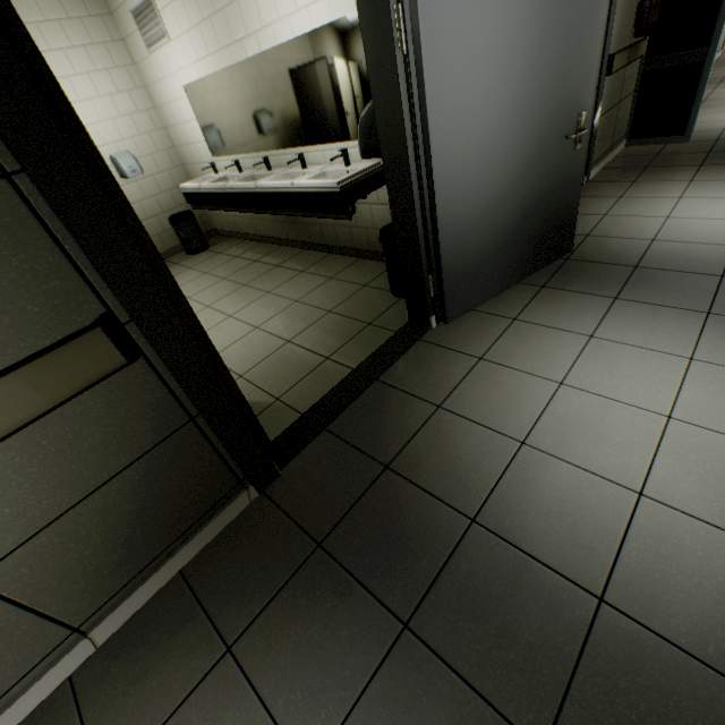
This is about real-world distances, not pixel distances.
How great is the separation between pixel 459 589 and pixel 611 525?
2.21 ft

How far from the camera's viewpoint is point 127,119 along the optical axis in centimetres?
499

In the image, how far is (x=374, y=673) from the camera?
128 cm

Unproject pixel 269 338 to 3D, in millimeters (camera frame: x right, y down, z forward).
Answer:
(-828, -216, 3213)

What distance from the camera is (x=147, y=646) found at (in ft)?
4.94

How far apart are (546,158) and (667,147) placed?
12.3 ft

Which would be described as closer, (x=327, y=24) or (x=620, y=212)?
(x=327, y=24)

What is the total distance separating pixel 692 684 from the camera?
3.59 feet

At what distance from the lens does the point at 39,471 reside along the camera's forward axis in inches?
48.0

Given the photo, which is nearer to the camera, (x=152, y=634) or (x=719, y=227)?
(x=152, y=634)

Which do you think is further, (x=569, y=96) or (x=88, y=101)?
(x=88, y=101)

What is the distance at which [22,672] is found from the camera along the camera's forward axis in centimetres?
137

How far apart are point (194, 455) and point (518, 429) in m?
1.61

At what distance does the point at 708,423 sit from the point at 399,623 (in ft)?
5.55

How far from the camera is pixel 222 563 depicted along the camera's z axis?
171 centimetres

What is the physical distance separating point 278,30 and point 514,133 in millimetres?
2368

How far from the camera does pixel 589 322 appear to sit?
2.45m

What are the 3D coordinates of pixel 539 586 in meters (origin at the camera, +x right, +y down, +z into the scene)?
(0.67, 0.84, 1.37)

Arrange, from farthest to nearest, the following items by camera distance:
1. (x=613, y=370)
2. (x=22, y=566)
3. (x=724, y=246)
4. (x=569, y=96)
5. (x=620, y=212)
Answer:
(x=620, y=212)
(x=724, y=246)
(x=569, y=96)
(x=613, y=370)
(x=22, y=566)

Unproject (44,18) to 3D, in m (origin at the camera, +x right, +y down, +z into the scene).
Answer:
(-3.67, -3.98, 4.19)

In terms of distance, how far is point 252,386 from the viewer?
2.72m

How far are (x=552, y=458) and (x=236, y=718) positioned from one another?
1.64m

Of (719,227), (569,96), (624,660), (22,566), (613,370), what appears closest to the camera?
(624,660)
